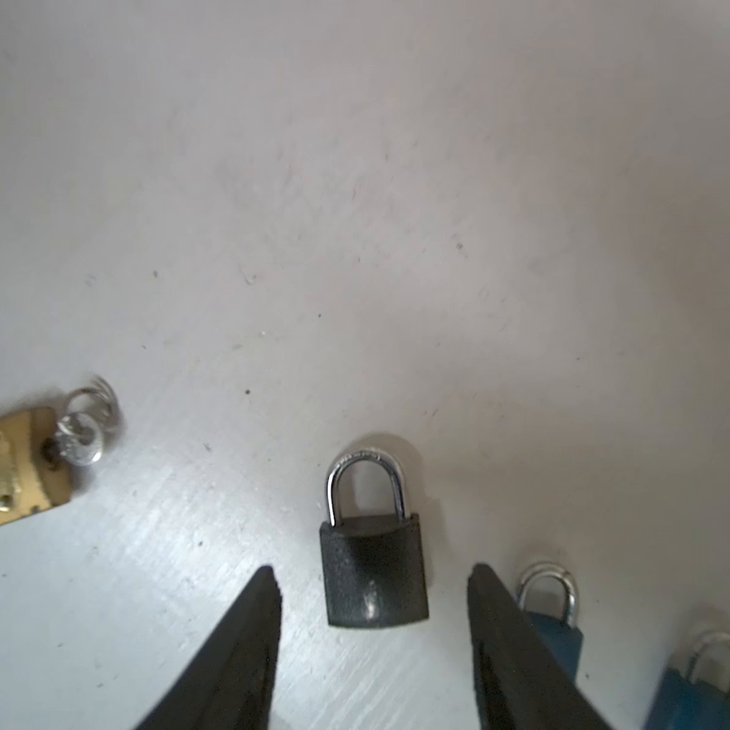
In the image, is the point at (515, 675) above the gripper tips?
No.
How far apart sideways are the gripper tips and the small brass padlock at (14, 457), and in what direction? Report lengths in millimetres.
Maybe 107mm left.
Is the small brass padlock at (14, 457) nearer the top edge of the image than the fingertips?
Yes.
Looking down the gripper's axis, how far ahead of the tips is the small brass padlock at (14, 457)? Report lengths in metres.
Looks like 0.036m.
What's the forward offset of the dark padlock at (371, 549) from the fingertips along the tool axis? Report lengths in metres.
0.025m forward.
